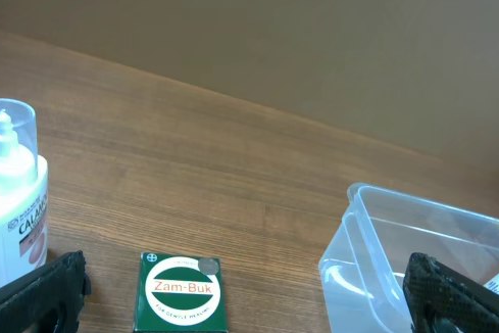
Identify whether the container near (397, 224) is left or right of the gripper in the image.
right
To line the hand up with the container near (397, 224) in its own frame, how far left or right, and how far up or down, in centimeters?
14.4 centimeters to the right, 13.0 centimeters down
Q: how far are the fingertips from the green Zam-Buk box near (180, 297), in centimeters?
approx. 16.5 centimeters
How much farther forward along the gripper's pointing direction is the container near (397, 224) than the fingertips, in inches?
approx. 7.3 inches
